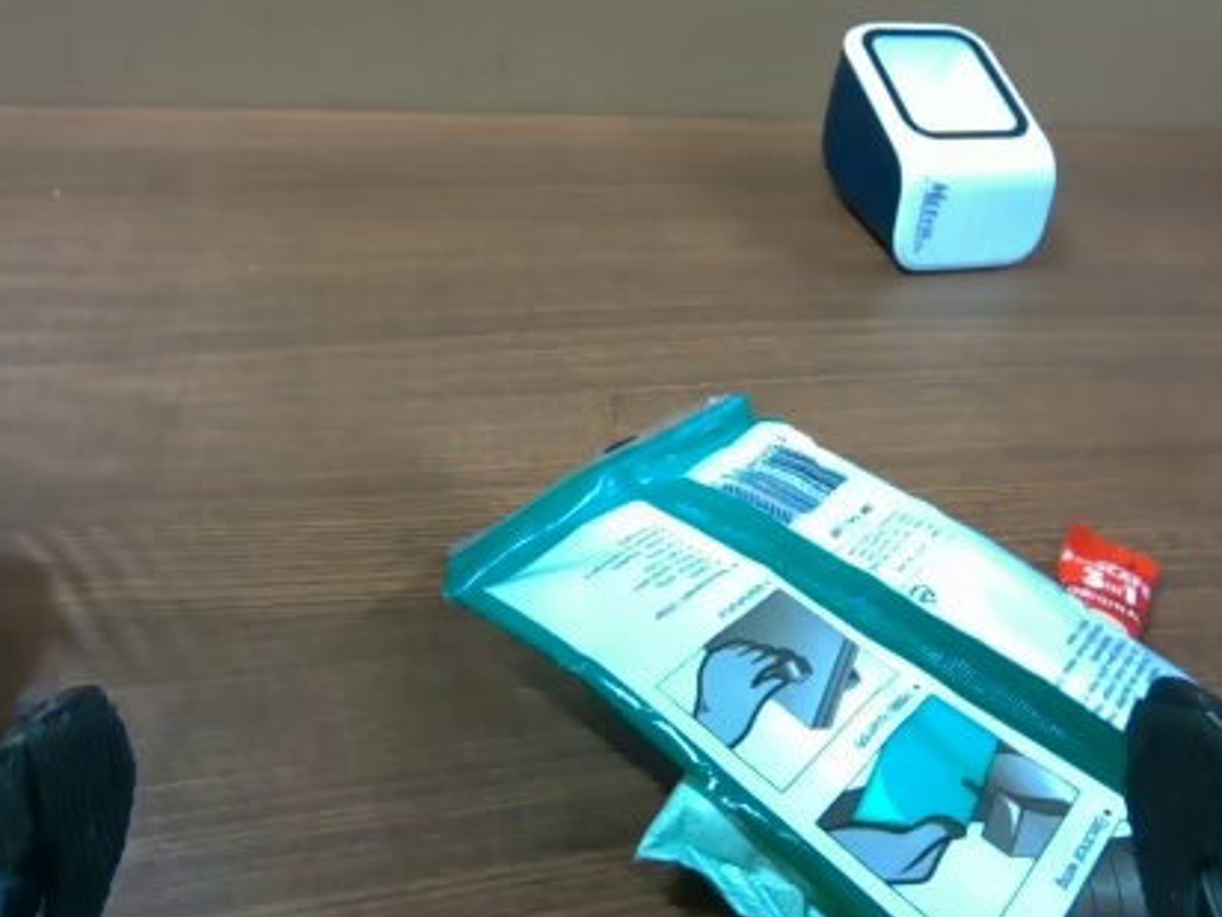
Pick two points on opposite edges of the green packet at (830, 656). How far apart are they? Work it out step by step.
Physical size ≈ 16.9 cm
Edges: (601, 461), (1091, 879)
Apparent size = sqrt((1091 - 601)^2 + (879 - 461)^2) = 644 px
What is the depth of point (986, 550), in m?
0.289
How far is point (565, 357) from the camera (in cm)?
41.0
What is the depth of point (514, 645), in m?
0.291
